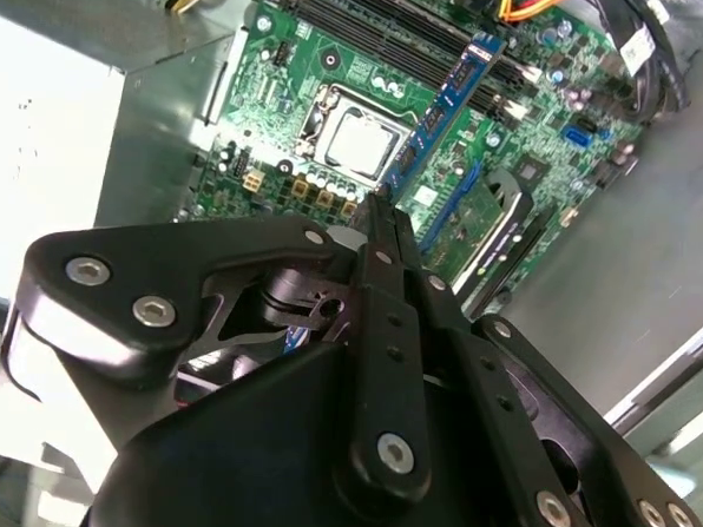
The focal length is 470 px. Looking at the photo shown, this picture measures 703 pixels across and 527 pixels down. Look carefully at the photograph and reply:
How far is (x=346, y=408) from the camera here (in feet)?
0.240

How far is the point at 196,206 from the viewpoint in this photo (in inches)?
12.93

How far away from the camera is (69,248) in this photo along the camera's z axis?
0.250 feet

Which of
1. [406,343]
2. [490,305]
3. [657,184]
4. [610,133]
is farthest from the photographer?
[490,305]

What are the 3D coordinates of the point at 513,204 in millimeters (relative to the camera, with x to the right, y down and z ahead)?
(86, -31, 249)

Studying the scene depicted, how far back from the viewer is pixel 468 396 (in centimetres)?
8.8

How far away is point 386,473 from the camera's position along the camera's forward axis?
62 millimetres

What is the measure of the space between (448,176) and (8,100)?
24.1cm

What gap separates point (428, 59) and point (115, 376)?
10.09 inches

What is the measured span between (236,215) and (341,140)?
0.309 ft

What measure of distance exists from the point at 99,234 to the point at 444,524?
0.074m

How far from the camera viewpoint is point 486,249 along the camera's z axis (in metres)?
0.260

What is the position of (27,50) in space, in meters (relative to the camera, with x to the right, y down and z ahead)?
(-0.104, -0.068, 0.146)

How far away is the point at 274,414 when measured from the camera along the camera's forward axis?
0.071 meters

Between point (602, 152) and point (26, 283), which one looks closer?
point (26, 283)

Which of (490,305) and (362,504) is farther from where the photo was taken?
(490,305)

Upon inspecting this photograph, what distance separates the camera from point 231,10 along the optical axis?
0.273 metres

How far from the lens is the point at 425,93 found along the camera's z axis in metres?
0.286

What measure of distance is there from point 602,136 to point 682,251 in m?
0.095

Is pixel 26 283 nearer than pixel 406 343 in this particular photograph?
Yes

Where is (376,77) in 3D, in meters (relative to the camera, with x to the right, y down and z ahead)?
(0.015, -0.113, 0.280)

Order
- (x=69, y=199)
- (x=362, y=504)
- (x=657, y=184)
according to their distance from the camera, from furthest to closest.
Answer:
1. (x=657, y=184)
2. (x=69, y=199)
3. (x=362, y=504)

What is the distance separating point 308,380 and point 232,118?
0.835 feet
